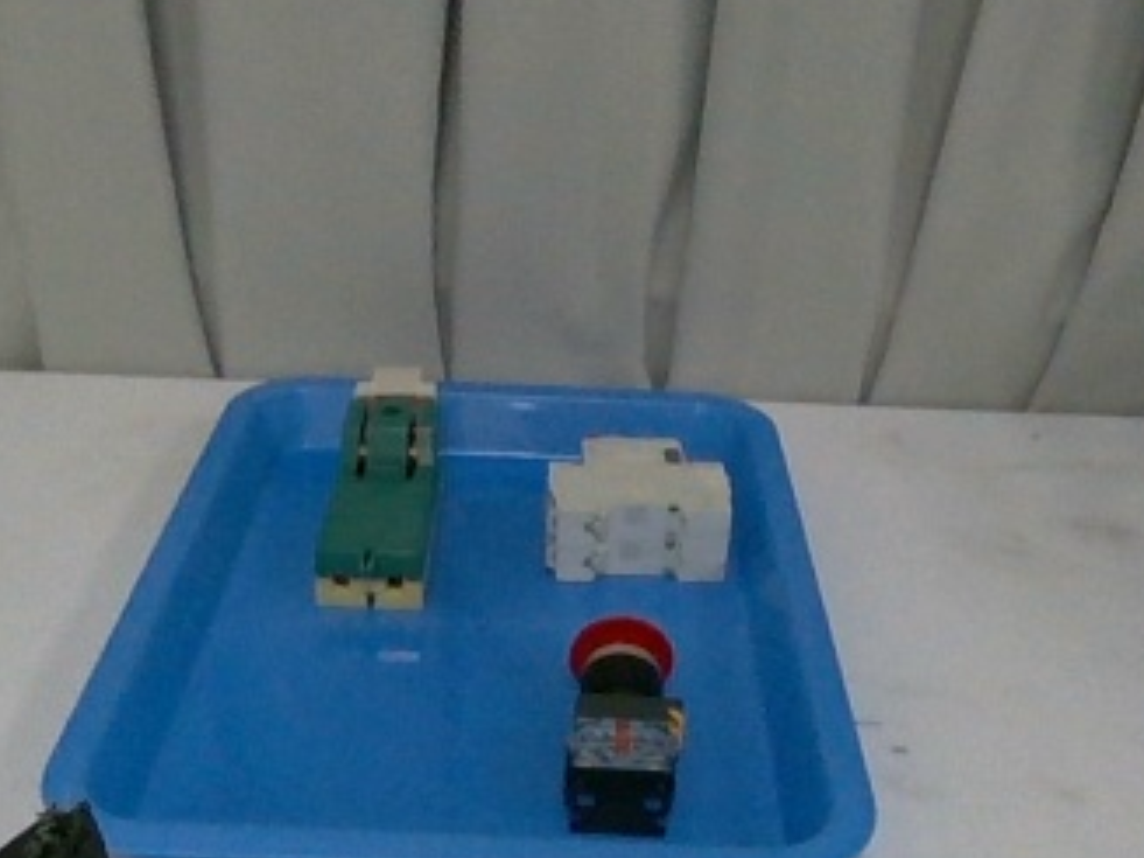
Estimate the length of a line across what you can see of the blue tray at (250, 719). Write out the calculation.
Real span ≈ 26.2 cm
Edges: (126, 612), (835, 652)
Apparent span = √((835 - 126)² + (652 - 612)²) = 710 px
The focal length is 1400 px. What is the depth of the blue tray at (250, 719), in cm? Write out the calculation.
Distance = focal length · real span / apparent span = 1400 · 26.2 / 710 = 51.7 cm
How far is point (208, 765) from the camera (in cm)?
49.3
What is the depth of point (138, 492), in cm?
65.0
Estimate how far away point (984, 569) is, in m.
0.616
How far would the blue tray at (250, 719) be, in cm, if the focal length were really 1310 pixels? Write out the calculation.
Distance = focal length · real span / apparent span = 1310 · 26.2 / 710 = 48.3 cm
